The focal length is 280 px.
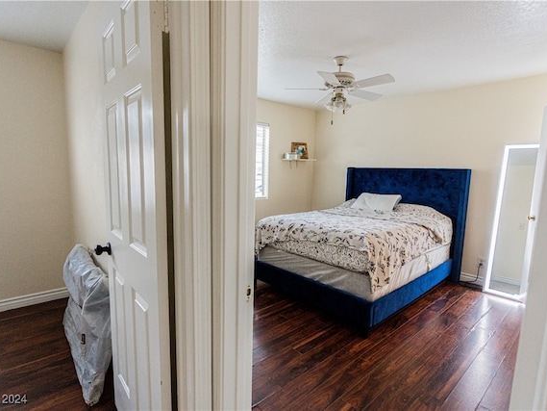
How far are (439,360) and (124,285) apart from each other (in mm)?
2145

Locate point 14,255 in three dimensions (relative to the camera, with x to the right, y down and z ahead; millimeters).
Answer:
(-2395, 465, 2659)

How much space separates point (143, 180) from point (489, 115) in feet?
12.7

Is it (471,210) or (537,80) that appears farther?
(471,210)

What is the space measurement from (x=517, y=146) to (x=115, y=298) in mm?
4028

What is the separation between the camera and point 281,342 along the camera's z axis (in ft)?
7.22

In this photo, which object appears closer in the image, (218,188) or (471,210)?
(218,188)

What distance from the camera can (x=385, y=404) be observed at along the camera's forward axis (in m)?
1.61

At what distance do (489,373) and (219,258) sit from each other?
2145mm

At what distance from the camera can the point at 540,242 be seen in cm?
37

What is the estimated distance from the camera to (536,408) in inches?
15.2

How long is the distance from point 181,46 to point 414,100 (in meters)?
3.89

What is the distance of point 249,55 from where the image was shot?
86cm

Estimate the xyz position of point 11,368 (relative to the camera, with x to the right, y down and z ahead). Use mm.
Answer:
(-1745, 1083, 1909)

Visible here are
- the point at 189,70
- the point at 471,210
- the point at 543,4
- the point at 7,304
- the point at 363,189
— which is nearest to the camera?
the point at 189,70

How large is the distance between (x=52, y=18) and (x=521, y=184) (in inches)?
191

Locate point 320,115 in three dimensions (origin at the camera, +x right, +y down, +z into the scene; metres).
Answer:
(0.87, -1.63, 5.09)

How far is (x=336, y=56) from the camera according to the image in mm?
2618

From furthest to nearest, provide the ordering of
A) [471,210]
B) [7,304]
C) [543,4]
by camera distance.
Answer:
[471,210] → [7,304] → [543,4]

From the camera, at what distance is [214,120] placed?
0.83 metres

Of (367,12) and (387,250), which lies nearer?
(367,12)

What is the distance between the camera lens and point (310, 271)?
270 centimetres

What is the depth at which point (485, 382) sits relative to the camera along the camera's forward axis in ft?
5.86
